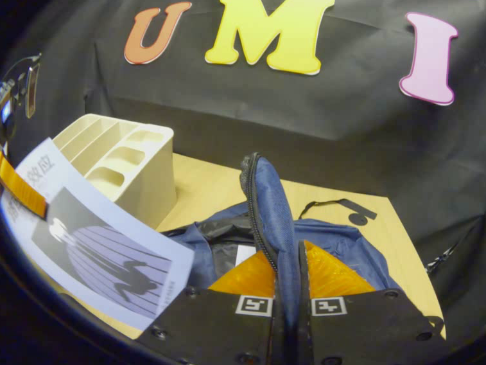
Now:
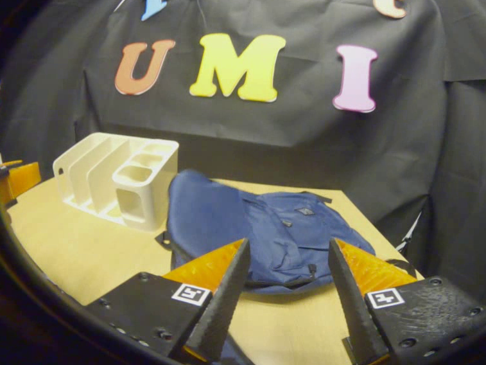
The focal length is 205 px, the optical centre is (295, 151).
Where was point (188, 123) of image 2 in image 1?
[201, 99]
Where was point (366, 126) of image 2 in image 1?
[435, 122]
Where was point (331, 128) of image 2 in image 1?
[391, 120]
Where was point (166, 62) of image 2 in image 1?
[180, 25]
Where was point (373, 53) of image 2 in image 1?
[453, 29]
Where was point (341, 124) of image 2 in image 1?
[405, 117]
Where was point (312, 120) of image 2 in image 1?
[368, 106]
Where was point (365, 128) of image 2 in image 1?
[434, 126]
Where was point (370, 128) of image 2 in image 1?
[440, 126]
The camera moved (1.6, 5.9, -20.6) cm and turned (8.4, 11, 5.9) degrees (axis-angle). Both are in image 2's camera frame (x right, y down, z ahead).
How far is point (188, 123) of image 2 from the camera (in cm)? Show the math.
Match in image 1: (201, 99)
Lens distortion: too large to triangulate
Depth ≈ 72.7 cm
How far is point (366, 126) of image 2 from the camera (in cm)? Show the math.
Match in image 1: (435, 122)
Lens distortion: too large to triangulate
Depth ≈ 77.1 cm
